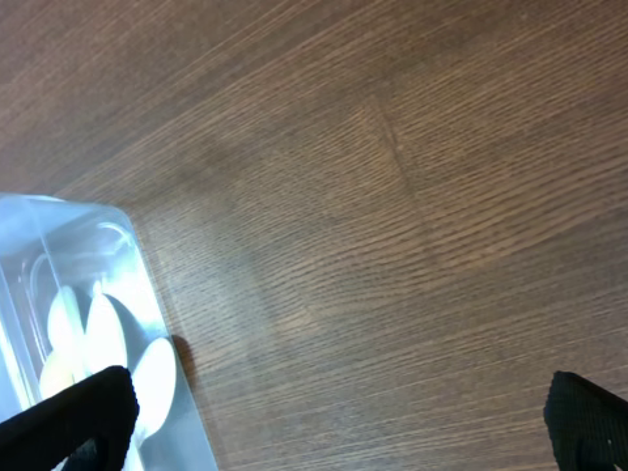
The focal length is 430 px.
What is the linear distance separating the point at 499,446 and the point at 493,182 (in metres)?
0.128

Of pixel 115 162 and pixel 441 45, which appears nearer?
pixel 441 45

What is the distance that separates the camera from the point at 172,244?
0.873ft

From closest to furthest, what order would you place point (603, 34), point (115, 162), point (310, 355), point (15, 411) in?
point (603, 34), point (310, 355), point (115, 162), point (15, 411)

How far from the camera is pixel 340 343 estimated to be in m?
0.228

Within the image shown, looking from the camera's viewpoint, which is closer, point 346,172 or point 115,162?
point 346,172

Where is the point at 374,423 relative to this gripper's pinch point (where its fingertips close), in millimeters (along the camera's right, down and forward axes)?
(27, 65, 128)

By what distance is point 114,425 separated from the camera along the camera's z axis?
0.295ft

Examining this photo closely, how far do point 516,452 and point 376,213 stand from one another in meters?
0.134

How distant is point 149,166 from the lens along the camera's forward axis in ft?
0.887

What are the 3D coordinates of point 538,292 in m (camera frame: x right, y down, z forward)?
(0.105, 0.027, 0.191)

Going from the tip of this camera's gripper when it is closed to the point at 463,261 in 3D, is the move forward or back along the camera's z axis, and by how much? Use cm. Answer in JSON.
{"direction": "forward", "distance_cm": 10.9}

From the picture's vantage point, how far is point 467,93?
0.200 m

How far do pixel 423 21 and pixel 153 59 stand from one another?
164 mm

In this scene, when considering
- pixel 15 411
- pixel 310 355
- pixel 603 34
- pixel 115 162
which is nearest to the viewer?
pixel 603 34

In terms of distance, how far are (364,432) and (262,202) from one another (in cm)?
13.7

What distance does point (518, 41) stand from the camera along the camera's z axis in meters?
0.191

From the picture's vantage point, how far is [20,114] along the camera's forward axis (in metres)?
0.310

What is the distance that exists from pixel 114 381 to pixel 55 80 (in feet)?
0.925

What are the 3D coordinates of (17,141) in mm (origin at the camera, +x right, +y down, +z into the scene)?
(-210, -67, 312)

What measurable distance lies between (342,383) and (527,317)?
101mm

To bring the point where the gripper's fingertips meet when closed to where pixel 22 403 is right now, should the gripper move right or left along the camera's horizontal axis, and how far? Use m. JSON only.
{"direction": "left", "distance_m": 0.133}

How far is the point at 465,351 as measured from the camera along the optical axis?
20.4 centimetres

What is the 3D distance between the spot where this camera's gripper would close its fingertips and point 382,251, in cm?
13.0

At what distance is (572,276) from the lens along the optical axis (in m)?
0.186

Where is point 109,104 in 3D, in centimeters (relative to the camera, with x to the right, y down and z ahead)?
(-13.2, -8.5, 28.1)

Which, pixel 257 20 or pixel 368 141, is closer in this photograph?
pixel 368 141
